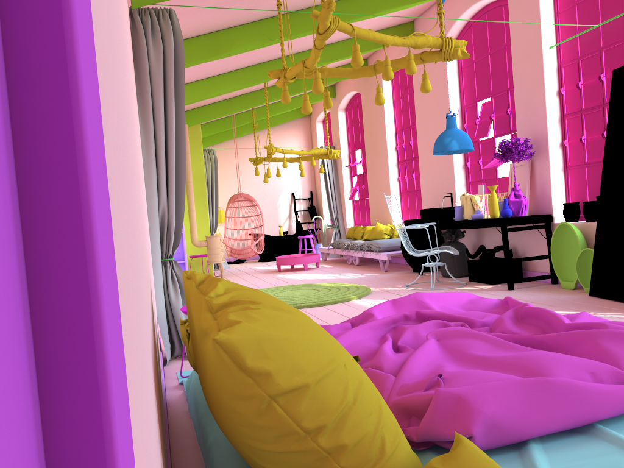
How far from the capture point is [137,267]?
75cm

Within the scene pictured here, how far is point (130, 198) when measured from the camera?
0.73 metres

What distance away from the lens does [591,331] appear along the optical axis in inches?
83.4

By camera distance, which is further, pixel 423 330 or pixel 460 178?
pixel 460 178

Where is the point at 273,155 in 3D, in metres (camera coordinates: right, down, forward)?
(-1.04, -2.30, 14.72)

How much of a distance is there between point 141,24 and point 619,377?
13.1ft

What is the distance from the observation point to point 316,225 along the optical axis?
49.5 feet

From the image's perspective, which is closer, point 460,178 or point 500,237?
point 500,237

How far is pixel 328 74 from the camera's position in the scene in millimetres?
5366

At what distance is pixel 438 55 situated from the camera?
4.80 metres

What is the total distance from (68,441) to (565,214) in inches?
260

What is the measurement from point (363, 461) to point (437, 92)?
792 centimetres

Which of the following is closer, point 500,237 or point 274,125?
point 500,237

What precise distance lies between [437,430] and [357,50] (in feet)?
10.8

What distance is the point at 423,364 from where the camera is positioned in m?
2.12

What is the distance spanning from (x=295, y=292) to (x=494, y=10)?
4.64 m

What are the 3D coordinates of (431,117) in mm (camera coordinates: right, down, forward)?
(1929, -1971, 8707)

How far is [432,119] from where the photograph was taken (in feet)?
28.5

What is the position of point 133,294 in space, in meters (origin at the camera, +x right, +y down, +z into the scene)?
(-0.18, 0.05, 0.55)

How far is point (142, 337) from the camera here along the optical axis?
2.25ft

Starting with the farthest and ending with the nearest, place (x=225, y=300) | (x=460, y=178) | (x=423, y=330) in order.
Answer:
1. (x=460, y=178)
2. (x=423, y=330)
3. (x=225, y=300)

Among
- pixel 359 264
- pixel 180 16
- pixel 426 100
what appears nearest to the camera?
pixel 180 16

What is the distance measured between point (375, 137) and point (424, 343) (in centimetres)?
902
